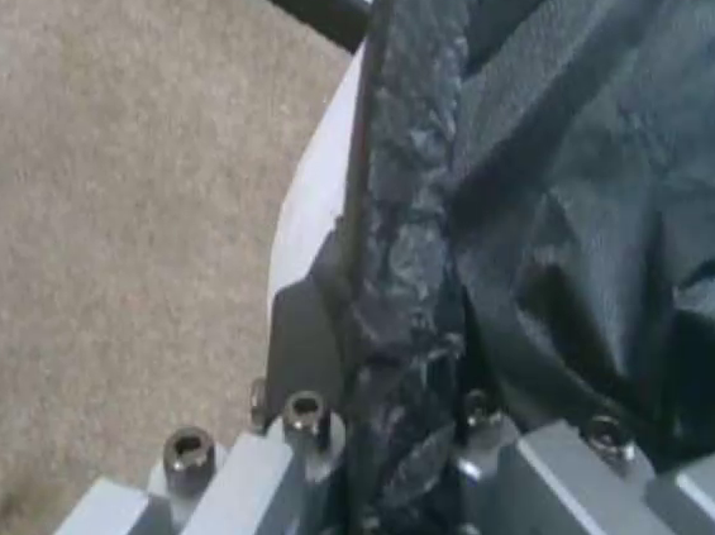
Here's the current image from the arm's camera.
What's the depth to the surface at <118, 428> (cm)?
The depth is 41.6cm.
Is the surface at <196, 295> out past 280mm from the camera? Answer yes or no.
yes
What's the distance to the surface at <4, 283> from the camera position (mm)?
399mm or so.
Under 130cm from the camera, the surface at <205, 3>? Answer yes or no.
yes
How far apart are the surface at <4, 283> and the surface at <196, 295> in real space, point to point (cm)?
About 13.7cm, straight-line.
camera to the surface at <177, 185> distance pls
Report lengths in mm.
About 497mm from the camera.
